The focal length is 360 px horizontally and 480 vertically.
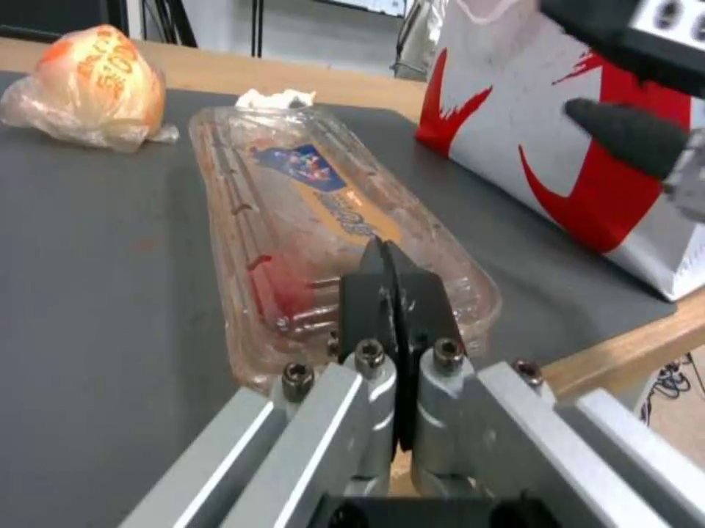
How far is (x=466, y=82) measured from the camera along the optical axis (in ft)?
1.146

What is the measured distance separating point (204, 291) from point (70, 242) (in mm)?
70

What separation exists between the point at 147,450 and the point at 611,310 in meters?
0.253

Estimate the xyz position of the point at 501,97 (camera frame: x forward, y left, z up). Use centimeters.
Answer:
(31.7, -13.3, 11.3)

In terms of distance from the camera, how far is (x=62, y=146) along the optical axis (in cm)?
24.0

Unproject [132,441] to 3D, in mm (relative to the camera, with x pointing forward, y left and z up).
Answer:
(113, 70, -42)

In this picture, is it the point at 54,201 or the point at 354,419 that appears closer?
the point at 354,419

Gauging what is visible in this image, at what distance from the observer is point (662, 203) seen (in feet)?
0.763

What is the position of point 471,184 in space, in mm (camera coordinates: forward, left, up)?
(354, -119, 61)

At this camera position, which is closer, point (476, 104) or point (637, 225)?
point (637, 225)

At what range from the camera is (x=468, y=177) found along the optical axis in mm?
370

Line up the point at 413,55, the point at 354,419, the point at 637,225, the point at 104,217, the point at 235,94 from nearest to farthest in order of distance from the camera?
the point at 354,419 < the point at 104,217 < the point at 637,225 < the point at 235,94 < the point at 413,55

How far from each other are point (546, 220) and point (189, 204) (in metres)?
0.291

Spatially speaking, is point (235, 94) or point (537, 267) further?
point (235, 94)

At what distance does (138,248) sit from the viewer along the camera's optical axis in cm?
18.1

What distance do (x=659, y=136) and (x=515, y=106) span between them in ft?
0.498

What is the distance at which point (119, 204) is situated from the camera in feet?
0.671

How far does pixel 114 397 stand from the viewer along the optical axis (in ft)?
0.403

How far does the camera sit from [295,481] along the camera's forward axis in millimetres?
61

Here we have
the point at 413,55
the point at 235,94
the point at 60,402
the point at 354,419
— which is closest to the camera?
the point at 354,419

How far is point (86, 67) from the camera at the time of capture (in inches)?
9.53

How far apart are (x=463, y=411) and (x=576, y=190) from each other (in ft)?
0.832

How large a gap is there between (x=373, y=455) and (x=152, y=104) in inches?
10.81
